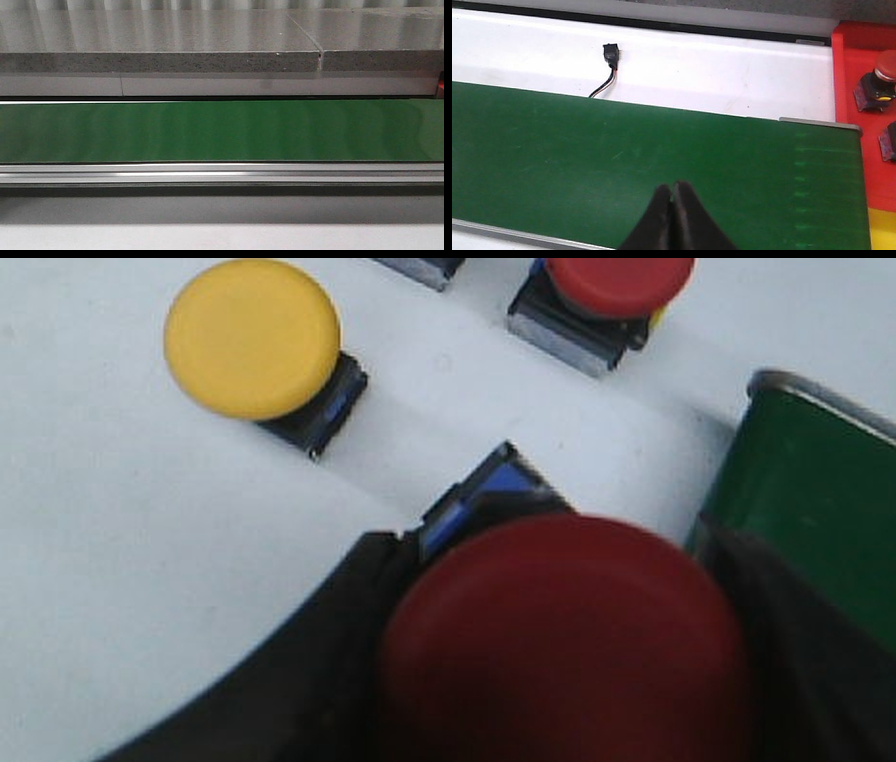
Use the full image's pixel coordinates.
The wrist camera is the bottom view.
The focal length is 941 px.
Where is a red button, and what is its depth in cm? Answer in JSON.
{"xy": [563, 690], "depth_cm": 9.4}
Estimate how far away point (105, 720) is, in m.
0.26
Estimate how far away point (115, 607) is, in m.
0.27
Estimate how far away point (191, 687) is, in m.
0.27
